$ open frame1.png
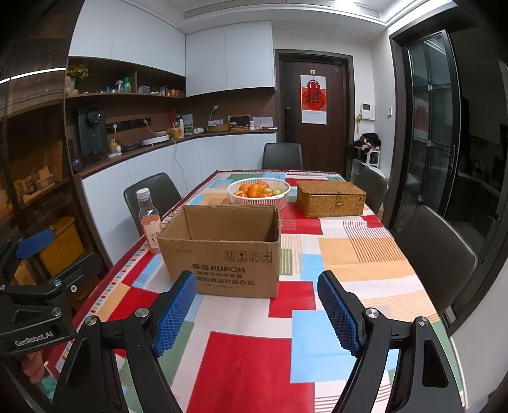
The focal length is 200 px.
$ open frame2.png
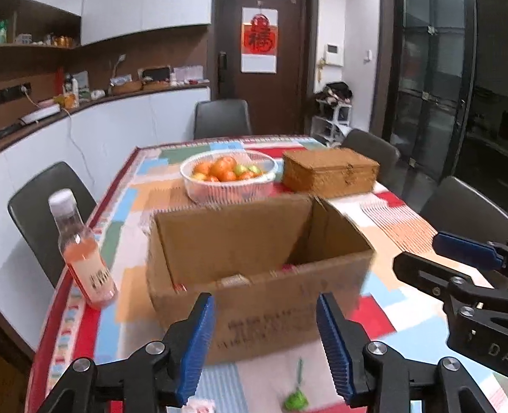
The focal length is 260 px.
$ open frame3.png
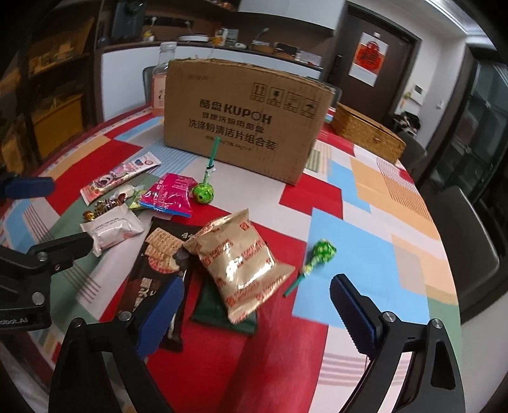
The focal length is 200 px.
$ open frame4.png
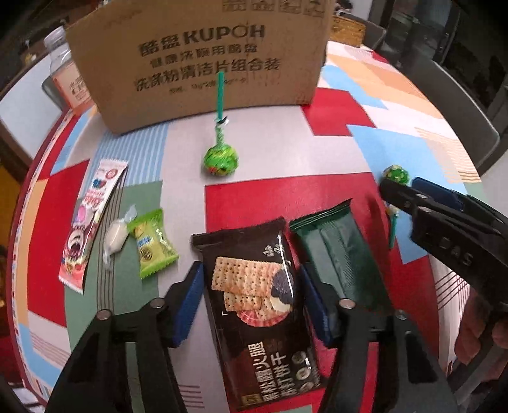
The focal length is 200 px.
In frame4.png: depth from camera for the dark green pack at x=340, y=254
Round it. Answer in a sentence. It's roughly 12 centimeters from the lens.
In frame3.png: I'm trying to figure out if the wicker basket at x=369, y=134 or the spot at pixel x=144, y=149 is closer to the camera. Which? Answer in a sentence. The closer one is the spot at pixel x=144, y=149.
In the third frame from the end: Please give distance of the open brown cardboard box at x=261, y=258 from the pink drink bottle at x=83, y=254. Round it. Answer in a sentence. It's about 27 centimeters.
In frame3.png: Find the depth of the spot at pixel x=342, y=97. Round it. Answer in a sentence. It's about 192 centimeters away.
